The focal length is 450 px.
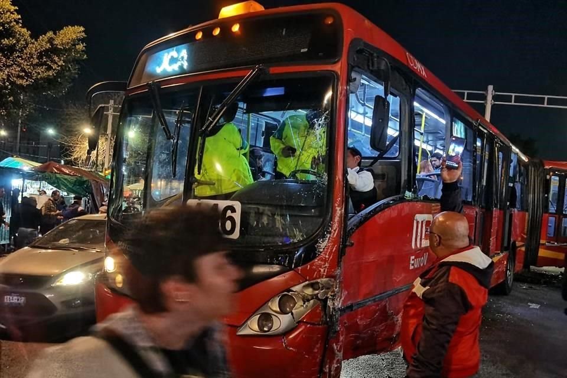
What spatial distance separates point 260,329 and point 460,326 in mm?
1319

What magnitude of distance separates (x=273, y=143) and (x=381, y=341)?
2038mm

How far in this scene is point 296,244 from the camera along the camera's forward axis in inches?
124

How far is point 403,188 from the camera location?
170 inches

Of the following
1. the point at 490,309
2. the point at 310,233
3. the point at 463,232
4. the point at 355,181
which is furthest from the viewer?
the point at 490,309

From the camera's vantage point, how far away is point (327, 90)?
3.28 meters

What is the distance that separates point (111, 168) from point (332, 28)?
97.8 inches

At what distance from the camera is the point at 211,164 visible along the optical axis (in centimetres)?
379

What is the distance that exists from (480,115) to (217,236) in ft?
18.8

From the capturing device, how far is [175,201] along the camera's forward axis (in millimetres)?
3812

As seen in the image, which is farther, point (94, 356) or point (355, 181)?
point (94, 356)

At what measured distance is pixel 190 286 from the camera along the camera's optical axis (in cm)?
342

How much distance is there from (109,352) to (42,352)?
49.7 inches

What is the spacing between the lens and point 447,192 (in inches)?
214

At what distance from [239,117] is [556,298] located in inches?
363

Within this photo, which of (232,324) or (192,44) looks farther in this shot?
(192,44)

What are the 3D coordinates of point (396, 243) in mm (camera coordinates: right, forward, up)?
(1049, 4148, -507)

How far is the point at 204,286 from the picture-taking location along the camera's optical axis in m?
3.35

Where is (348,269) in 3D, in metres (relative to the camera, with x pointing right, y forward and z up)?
(0.49, 3.42, -0.61)

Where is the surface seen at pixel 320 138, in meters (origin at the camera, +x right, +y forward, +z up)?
(0.28, 3.34, 0.38)

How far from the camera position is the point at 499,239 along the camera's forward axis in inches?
332

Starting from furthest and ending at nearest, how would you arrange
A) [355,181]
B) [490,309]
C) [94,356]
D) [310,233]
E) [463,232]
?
1. [490,309]
2. [94,356]
3. [355,181]
4. [310,233]
5. [463,232]
